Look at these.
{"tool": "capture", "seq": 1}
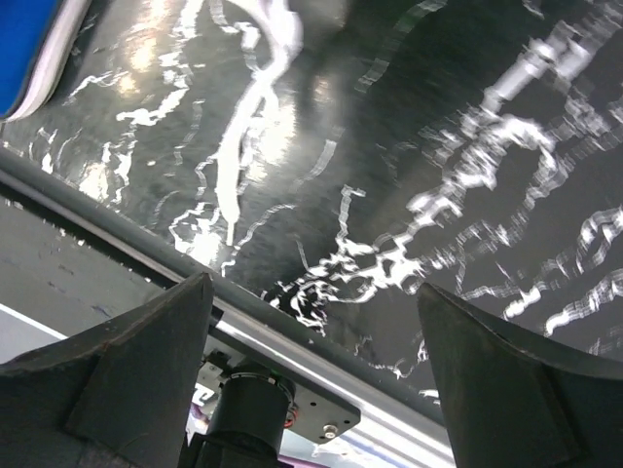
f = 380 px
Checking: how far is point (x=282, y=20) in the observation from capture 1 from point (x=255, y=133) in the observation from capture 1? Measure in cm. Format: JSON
{"answer_cm": 6}

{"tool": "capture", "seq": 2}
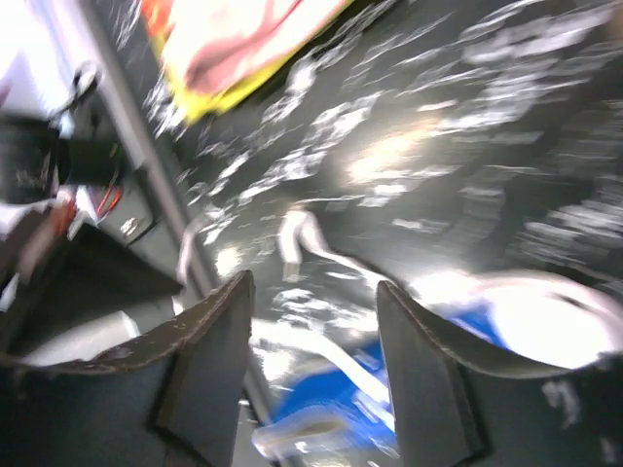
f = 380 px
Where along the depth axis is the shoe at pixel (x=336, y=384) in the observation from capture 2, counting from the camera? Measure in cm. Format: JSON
{"answer_cm": 28}

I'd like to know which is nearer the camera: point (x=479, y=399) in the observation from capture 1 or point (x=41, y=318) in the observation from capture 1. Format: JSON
{"answer": "point (x=479, y=399) in the observation from capture 1"}

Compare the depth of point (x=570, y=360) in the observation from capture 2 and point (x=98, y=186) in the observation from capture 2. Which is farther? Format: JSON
{"answer": "point (x=98, y=186) in the observation from capture 2"}

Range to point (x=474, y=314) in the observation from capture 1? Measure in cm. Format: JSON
{"answer_cm": 10}

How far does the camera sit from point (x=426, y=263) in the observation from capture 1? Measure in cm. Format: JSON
{"answer_cm": 27}

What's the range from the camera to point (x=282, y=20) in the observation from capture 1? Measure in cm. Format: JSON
{"answer_cm": 20}

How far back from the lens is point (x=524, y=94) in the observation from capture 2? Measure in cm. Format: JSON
{"answer_cm": 25}

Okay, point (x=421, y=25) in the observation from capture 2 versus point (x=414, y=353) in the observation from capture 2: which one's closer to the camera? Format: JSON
{"answer": "point (x=414, y=353) in the observation from capture 2"}

